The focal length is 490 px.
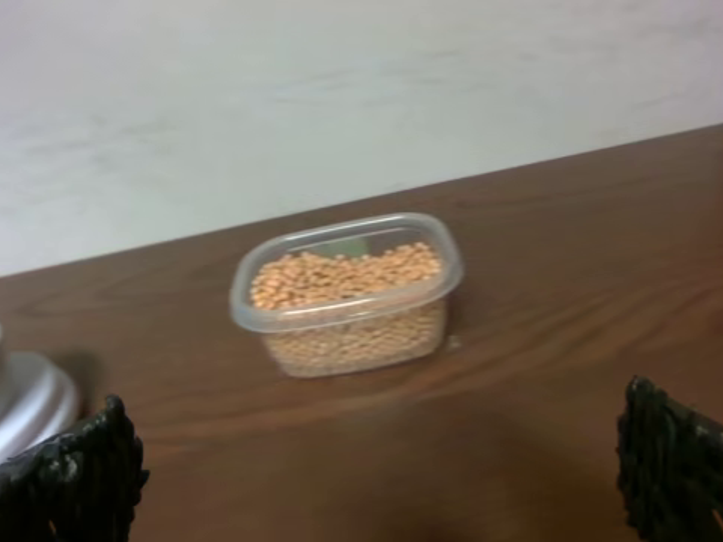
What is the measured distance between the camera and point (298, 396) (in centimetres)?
34.5

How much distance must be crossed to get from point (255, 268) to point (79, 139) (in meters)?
0.329

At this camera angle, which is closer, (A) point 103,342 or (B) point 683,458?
(B) point 683,458

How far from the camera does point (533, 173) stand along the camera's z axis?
600 mm

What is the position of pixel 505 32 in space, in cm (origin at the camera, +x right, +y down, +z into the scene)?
(16.4, -27.2, 55.1)

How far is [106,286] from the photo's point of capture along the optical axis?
54.8 cm

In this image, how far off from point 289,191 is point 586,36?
15.63 inches

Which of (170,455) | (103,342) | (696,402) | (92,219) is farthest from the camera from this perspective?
(92,219)

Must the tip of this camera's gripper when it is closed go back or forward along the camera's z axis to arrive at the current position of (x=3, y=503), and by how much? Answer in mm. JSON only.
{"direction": "back", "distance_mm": 28}

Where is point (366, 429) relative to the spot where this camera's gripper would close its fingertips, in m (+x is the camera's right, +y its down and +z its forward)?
(0.003, 0.066, 0.214)

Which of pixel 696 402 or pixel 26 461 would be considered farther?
pixel 696 402

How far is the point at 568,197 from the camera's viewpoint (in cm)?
52.8

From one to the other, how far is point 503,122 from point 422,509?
0.484m

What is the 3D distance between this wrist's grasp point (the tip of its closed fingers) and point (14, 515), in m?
0.056

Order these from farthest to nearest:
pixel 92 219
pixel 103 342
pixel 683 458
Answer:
pixel 92 219
pixel 103 342
pixel 683 458

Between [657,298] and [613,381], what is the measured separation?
10.0cm

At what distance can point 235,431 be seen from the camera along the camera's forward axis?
1.080 feet

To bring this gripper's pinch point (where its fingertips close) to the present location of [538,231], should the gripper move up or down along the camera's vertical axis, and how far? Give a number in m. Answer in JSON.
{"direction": "up", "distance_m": 0.074}

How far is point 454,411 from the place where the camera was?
30.7cm

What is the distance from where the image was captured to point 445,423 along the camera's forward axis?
0.985 feet

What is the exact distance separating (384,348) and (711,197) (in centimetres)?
37.8

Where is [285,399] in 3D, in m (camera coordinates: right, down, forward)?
(-0.053, 0.090, 0.345)

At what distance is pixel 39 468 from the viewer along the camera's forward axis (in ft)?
0.242

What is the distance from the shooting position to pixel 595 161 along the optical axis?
0.597 metres

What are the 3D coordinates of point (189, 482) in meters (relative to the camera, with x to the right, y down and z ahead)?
(-0.106, 0.130, 0.301)

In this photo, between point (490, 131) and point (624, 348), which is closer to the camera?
point (624, 348)

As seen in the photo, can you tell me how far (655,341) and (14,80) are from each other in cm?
64.7
